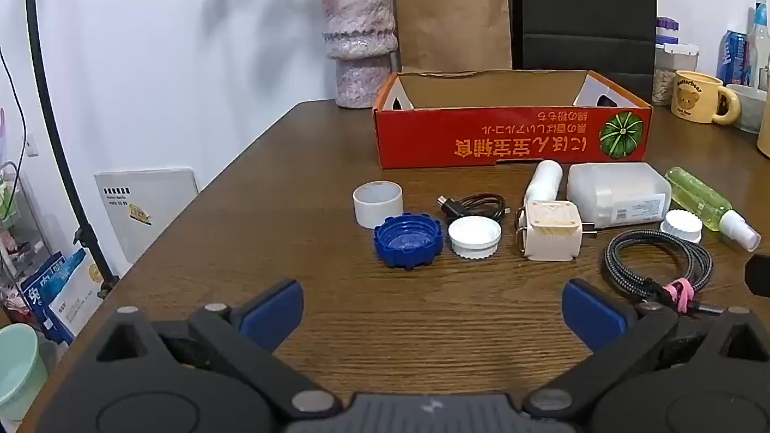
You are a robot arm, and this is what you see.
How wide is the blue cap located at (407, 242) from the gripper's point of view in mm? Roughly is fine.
53 millimeters
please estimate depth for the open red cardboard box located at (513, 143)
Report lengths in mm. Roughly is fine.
450 millimeters
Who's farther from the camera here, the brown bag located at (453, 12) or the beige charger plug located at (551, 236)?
the brown bag
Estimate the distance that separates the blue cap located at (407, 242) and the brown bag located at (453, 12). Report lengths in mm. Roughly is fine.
509 millimeters
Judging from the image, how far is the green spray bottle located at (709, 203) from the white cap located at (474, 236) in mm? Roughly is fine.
226 millimeters
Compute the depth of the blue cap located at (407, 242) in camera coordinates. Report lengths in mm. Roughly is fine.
306 millimeters
